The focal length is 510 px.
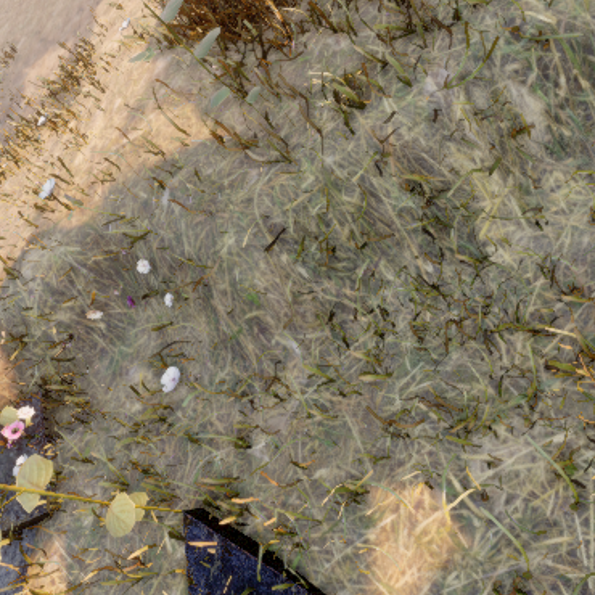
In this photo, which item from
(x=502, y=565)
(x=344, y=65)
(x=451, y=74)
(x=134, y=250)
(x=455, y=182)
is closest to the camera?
(x=502, y=565)

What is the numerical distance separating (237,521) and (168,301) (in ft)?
6.05

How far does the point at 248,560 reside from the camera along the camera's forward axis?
12.2 feet

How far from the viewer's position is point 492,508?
123 inches

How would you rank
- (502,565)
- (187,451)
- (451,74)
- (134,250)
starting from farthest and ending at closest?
(134,250) → (187,451) → (451,74) → (502,565)

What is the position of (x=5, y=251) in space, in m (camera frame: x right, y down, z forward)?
(-3.66, -0.61, 6.61)

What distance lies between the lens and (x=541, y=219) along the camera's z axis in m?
3.53

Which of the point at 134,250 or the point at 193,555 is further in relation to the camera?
the point at 134,250

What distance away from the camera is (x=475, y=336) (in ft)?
11.4

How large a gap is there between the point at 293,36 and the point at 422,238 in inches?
90.1

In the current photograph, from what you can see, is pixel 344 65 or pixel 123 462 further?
pixel 123 462

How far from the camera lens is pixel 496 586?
2.76 m

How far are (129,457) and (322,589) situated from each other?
2367 mm

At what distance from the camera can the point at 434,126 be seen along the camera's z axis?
3.32 metres

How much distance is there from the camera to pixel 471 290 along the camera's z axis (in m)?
3.70

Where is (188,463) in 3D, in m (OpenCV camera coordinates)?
(-0.92, 1.39, 4.66)

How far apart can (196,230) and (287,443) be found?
1813 mm

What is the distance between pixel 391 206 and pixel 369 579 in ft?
7.89

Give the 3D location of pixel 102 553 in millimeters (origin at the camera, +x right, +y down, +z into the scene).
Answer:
(-1681, 2184, 4835)

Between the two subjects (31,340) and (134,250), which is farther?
(31,340)

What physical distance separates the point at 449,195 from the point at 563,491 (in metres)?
1.81

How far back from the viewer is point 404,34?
11.4 feet

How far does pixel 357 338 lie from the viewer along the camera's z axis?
410 centimetres
